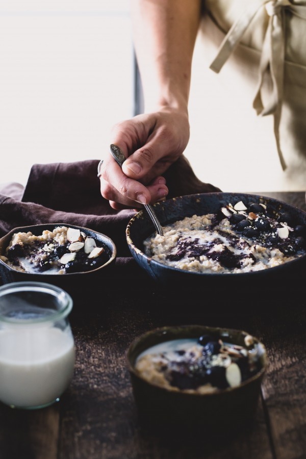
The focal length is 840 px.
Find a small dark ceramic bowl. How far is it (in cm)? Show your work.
Position in the image: (194, 404)
Endpoints: (131, 378), (257, 401)
Apparent size = √((257 − 131)² + (401 − 378)²) = 128 px
Physical size ≈ 10.4 cm
Depth = focal length × physical size / apparent size = 840 × 10.4 / 128 = 68.2 cm
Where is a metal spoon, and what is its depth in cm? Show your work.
Position in the image: (147, 206)
Endpoints: (112, 143), (163, 235)
Apparent size = √((163 − 112)² + (235 − 143)²) = 105 px
Physical size ≈ 11.9 cm
Depth = focal length × physical size / apparent size = 840 × 11.9 / 105 = 95.2 cm
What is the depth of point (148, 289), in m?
0.876
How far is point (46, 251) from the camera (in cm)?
84.8
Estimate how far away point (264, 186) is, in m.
1.253
